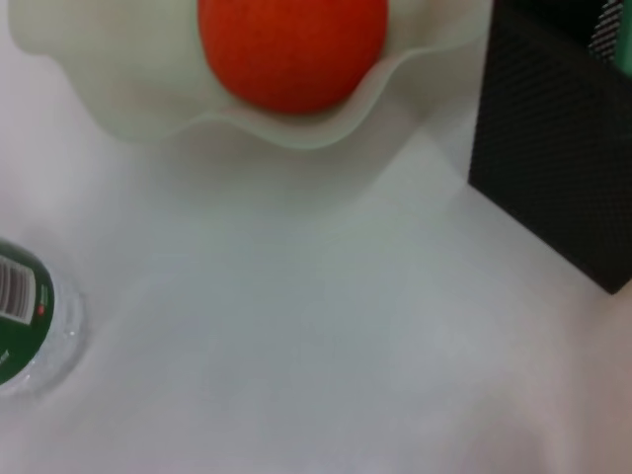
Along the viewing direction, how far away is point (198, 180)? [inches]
10.6 in.
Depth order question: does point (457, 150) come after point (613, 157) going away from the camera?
Yes.
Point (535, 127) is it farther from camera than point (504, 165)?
No.
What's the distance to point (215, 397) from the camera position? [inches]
9.2 in.
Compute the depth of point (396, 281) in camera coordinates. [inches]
9.3 in.
